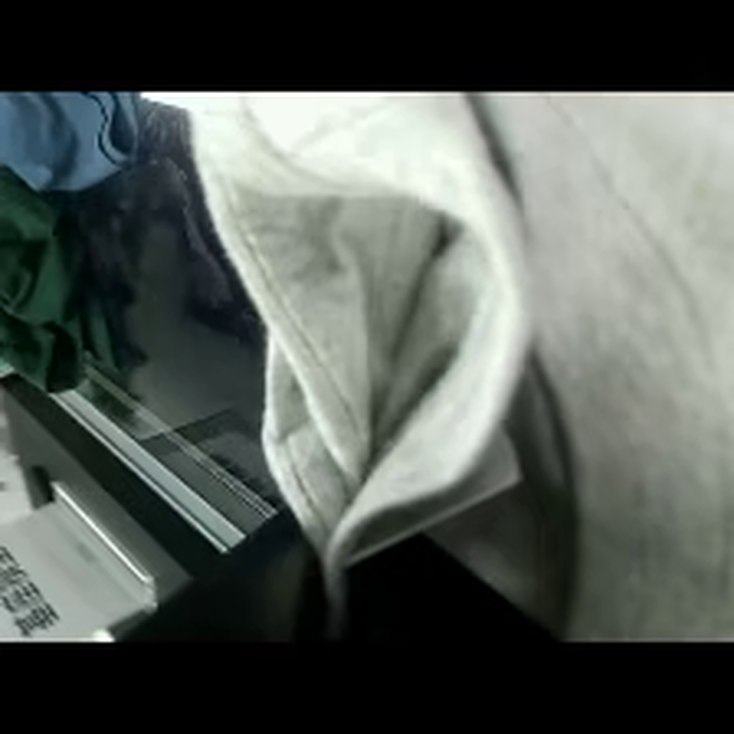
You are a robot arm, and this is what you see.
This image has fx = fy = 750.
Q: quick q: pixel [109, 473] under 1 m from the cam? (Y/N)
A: Y
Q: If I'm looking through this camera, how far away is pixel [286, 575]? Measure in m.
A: Maybe 0.120 m.
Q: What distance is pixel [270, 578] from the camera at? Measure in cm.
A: Around 11.6 cm.
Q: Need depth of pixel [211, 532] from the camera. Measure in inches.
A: Close to 22.9 in.
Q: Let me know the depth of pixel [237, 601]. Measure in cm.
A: Close to 10.9 cm.
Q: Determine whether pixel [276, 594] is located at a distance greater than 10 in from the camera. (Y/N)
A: N
